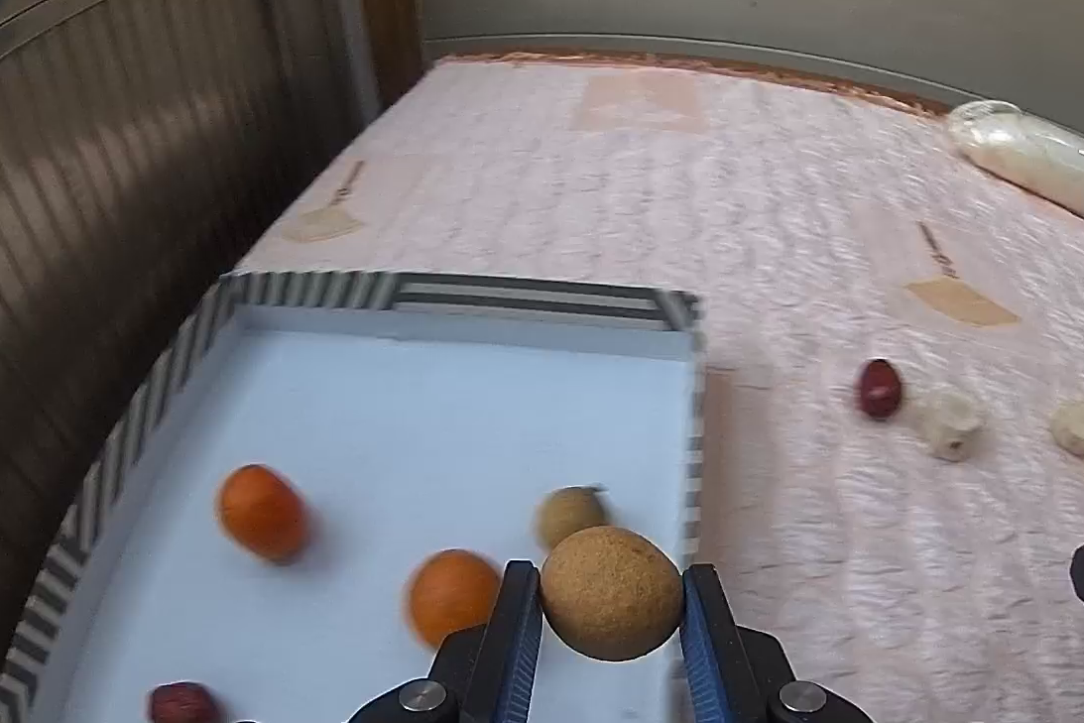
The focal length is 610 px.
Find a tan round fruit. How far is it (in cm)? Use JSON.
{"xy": [613, 592], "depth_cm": 10.3}
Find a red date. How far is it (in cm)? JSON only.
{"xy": [181, 709], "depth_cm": 14.4}
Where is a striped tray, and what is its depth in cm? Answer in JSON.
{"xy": [120, 466], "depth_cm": 18.6}
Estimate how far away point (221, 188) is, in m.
0.433
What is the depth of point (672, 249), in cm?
31.0
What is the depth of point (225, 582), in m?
0.187
